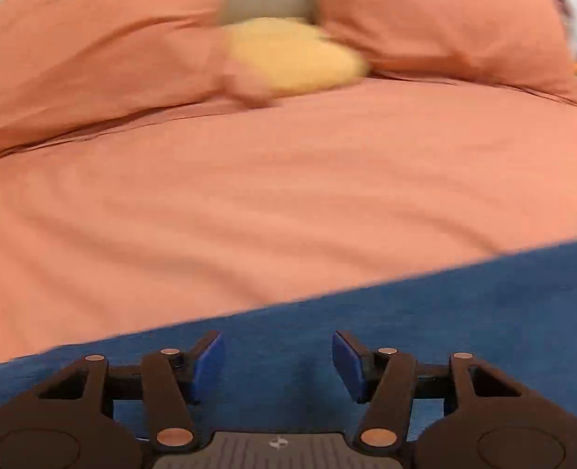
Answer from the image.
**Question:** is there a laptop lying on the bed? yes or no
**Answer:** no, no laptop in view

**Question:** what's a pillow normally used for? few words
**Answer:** resting your head on

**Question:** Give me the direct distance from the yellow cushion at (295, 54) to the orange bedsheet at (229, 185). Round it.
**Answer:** roughly 28 cm

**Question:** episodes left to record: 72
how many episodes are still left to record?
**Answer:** There are 72 episodes left to record.

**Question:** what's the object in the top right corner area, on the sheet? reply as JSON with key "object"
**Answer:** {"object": "pillow"}

